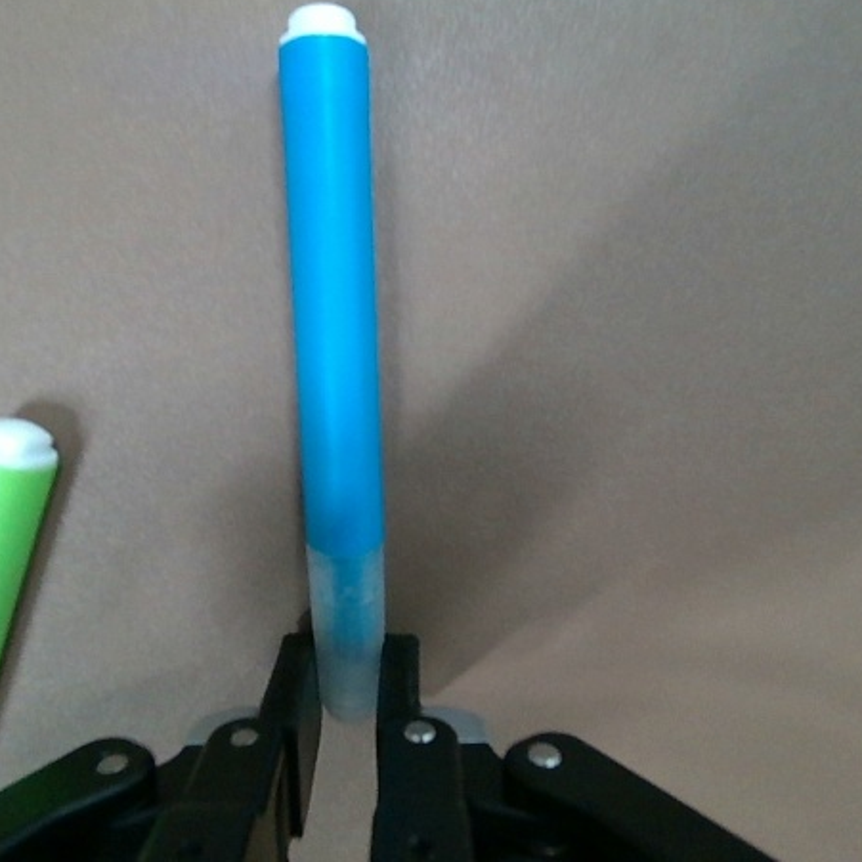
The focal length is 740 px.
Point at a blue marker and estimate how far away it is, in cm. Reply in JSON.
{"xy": [323, 50], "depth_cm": 11.4}
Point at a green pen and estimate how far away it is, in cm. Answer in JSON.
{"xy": [14, 459], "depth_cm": 13.2}
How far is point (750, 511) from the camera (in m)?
0.159
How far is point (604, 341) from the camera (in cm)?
15.0
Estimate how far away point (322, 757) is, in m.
0.161
